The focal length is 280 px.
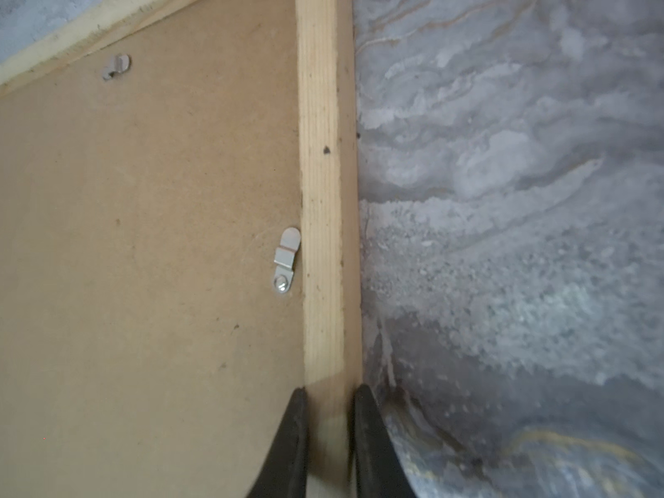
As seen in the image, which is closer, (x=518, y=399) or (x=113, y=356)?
(x=518, y=399)

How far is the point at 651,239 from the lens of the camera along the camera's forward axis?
75 millimetres

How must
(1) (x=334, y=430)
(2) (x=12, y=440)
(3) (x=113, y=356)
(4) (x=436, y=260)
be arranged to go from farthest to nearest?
(2) (x=12, y=440) → (3) (x=113, y=356) → (4) (x=436, y=260) → (1) (x=334, y=430)

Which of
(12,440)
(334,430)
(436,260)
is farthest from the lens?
(12,440)

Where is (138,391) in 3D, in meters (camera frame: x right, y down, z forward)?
(-0.096, 0.067, 0.139)

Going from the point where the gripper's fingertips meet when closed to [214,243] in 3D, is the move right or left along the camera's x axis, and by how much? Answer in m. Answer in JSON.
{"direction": "left", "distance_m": 0.051}

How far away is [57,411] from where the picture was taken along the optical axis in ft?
0.53

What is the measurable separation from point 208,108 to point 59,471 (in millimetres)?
211

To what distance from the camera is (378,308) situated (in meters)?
0.10

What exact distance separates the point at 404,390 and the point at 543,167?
8.1 cm

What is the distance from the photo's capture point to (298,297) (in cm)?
11.1

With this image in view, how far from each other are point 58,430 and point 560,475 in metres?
0.24

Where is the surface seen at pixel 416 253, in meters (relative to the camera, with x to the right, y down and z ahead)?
(0.029, 0.002, 0.098)

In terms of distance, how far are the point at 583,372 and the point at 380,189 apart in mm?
79

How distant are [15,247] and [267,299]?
19.7cm

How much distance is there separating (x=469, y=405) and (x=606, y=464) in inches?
1.37

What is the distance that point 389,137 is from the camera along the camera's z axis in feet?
0.33

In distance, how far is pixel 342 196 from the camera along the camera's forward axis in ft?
0.29

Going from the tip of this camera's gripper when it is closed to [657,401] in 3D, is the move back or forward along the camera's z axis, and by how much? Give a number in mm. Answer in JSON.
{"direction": "back", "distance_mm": 20}

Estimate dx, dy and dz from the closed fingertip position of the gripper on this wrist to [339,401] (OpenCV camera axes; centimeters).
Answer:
(0.4, -0.7, -1.2)

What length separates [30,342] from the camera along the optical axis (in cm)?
17.4

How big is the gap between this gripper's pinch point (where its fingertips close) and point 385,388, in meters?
0.02

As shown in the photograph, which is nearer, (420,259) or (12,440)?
(420,259)

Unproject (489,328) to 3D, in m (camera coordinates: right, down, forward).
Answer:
(0.050, 0.023, 0.089)

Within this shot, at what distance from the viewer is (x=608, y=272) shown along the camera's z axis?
79mm

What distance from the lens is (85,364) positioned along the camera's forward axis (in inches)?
6.07

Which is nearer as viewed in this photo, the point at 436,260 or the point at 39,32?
the point at 436,260
